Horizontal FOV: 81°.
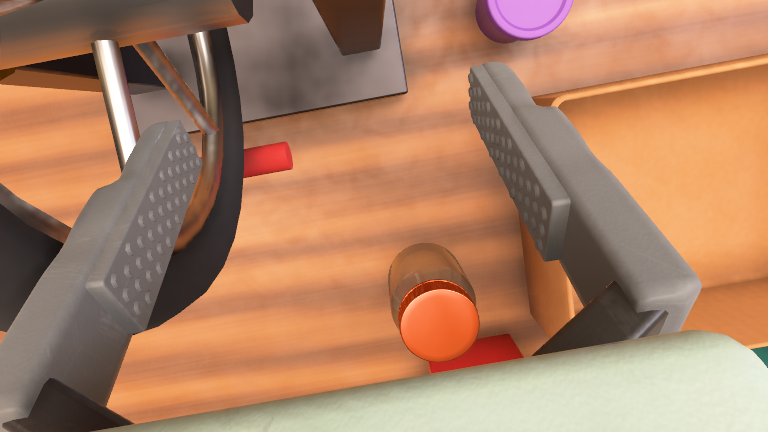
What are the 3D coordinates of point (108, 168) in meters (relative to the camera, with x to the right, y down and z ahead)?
(-0.233, -0.040, 0.385)

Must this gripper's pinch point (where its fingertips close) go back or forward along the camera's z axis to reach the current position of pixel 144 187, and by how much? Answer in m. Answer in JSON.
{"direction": "back", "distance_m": 0.028}

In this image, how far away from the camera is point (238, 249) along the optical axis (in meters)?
0.403

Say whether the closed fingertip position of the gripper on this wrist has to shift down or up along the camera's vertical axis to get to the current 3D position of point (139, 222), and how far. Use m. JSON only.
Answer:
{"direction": "down", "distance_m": 0.030}

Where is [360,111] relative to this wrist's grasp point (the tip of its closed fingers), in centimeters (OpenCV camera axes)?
(-0.4, -5.9, 24.8)

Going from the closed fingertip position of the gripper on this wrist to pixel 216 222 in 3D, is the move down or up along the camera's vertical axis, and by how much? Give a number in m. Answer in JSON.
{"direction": "down", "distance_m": 0.031}

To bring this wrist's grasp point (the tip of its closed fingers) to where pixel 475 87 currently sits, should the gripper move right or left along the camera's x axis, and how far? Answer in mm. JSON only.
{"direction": "right", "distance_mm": 40}

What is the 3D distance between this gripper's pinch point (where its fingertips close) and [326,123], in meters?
0.256

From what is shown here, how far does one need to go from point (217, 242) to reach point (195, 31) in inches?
3.13

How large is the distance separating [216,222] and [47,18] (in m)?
0.089

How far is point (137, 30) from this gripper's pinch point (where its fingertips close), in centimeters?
6.8

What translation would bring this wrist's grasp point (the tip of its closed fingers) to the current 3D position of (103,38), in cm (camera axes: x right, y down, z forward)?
(-7.2, -2.7, 1.0)

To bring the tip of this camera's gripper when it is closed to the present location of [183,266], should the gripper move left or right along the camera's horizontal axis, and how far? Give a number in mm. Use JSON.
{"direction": "left", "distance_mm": 52}

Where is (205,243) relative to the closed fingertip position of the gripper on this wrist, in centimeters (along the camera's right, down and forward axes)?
(-5.3, 3.9, 4.4)

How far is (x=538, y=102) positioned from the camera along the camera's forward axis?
1.017ft

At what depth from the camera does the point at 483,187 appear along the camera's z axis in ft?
1.298

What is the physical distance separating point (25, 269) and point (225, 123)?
6.23 inches

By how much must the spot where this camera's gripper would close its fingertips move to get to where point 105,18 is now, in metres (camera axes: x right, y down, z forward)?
(-0.067, -0.030, 0.003)

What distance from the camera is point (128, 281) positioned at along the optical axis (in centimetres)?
8.9

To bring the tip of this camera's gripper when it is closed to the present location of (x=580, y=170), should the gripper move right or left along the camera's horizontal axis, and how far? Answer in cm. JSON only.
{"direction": "right", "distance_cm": 5.2}
